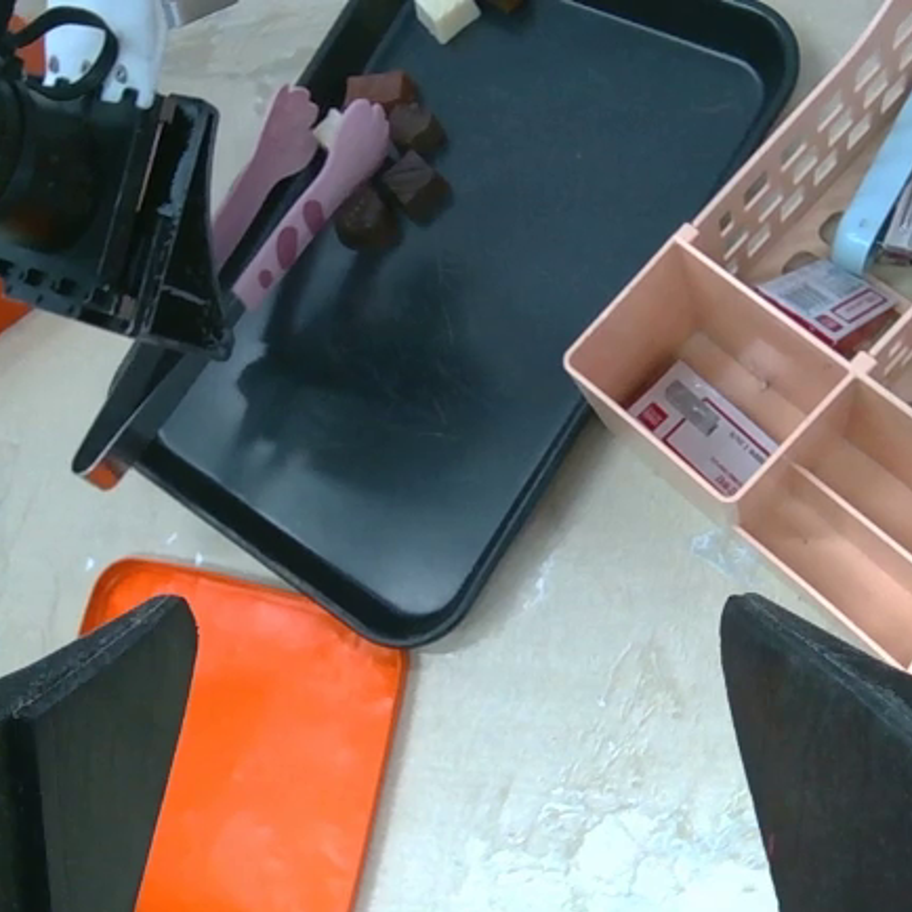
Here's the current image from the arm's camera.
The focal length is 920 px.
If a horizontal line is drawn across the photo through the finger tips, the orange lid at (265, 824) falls below it.
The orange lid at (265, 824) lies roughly 33 cm from the fingertips.
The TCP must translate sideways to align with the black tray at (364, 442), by 5 cm to the left.
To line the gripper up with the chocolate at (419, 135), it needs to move 2 cm to the left.
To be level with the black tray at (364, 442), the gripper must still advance 24 cm.
